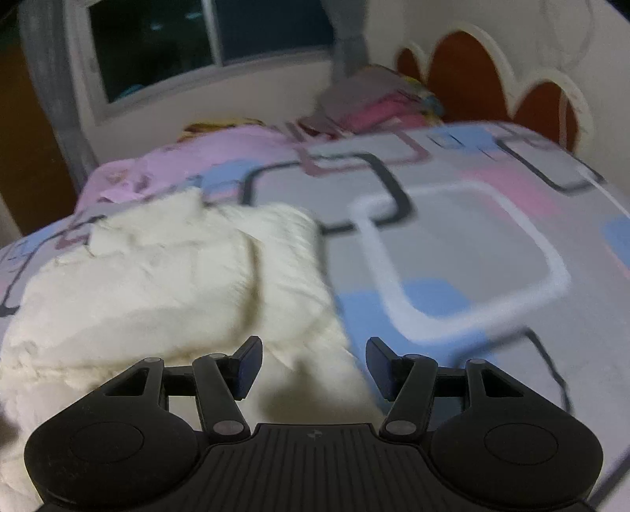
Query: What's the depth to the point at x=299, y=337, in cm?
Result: 24.0 cm.
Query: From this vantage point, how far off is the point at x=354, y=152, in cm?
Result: 53.7 cm.
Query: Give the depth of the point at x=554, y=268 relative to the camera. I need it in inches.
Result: 10.7 in.
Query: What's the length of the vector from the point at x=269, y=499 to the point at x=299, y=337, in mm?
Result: 203 mm.
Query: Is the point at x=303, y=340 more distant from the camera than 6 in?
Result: Yes.
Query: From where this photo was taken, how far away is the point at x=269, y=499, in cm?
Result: 3.8 cm.
